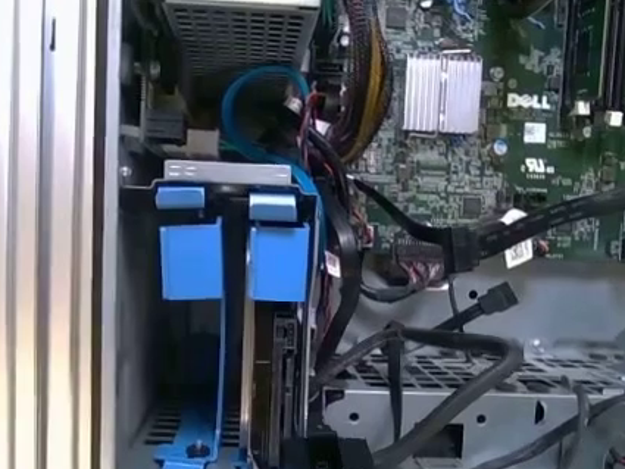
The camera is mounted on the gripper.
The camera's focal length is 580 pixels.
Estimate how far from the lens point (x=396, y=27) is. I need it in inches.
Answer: ~14 in
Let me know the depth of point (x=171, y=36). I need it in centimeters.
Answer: ~22 cm
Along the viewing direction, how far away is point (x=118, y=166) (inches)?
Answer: ~8 in
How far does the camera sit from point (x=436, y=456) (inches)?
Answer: ~11 in
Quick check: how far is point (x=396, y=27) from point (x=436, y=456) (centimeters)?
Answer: ~24 cm
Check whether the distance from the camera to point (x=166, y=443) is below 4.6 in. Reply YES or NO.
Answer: NO
